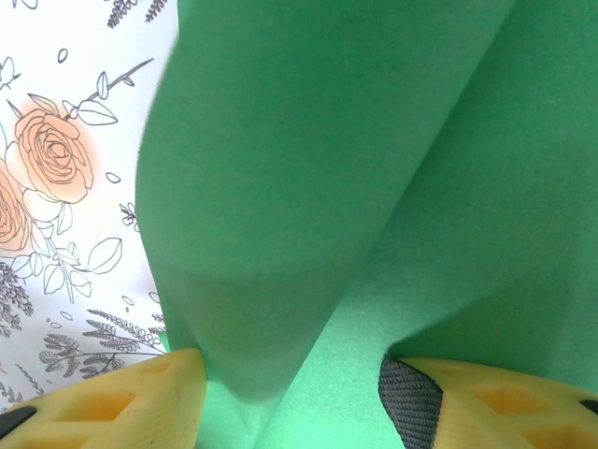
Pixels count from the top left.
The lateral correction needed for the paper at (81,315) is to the left.
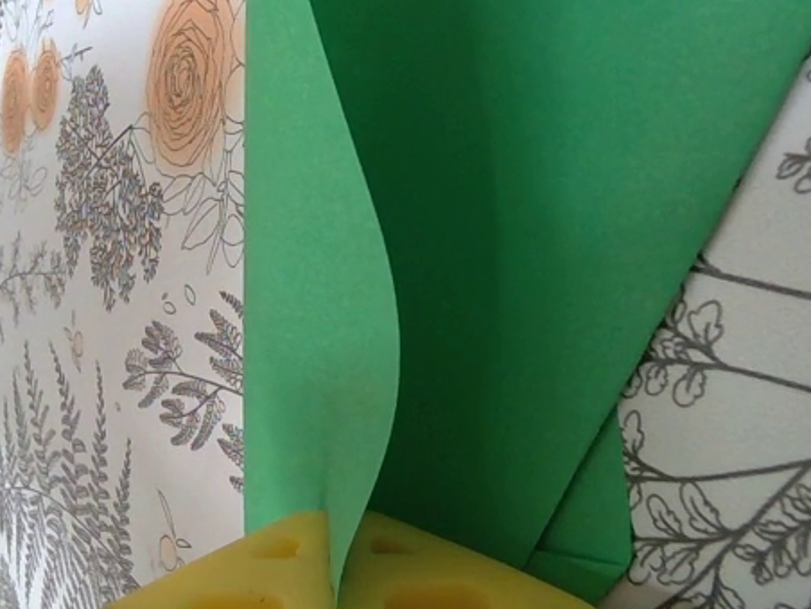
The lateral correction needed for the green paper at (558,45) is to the right.
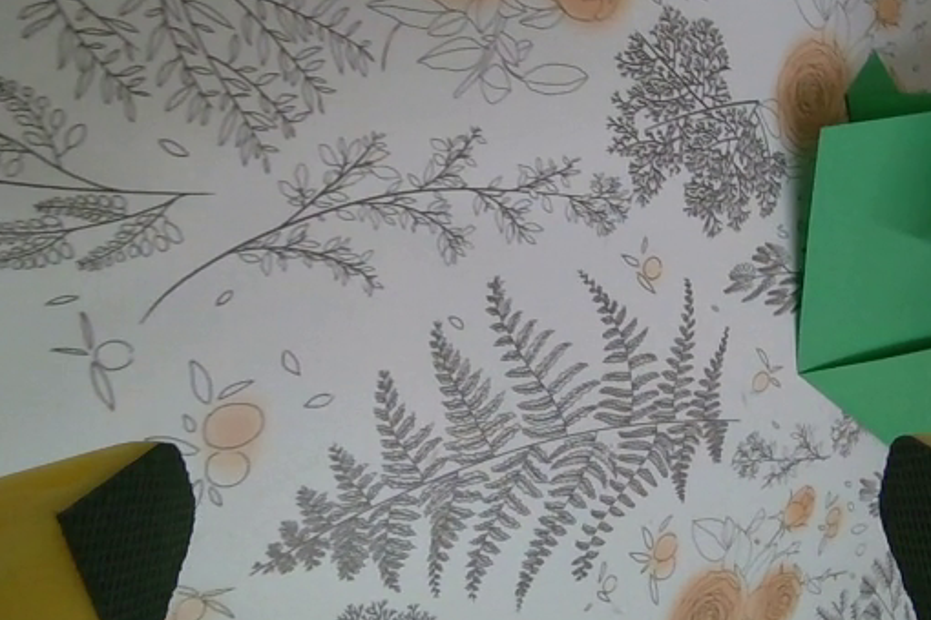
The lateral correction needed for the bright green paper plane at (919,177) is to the right.
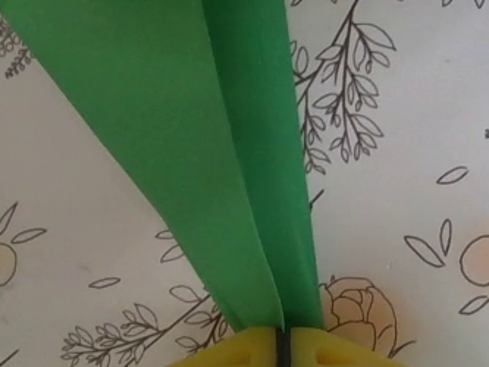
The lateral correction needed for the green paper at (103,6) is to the left.
